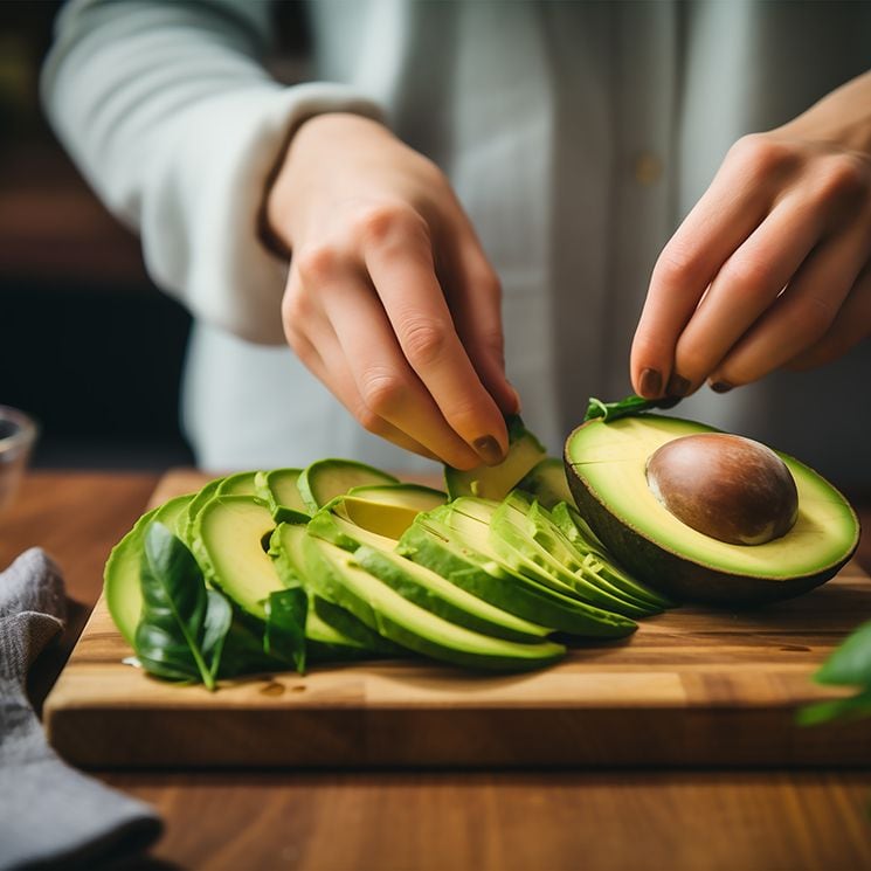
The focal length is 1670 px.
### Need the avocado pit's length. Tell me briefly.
55mm.

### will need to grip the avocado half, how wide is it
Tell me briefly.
About 60mm, judging by the image.

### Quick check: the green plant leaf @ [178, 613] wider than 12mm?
Yes.

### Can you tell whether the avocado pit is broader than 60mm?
No.

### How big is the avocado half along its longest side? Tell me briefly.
I make the avocado half about 101mm.

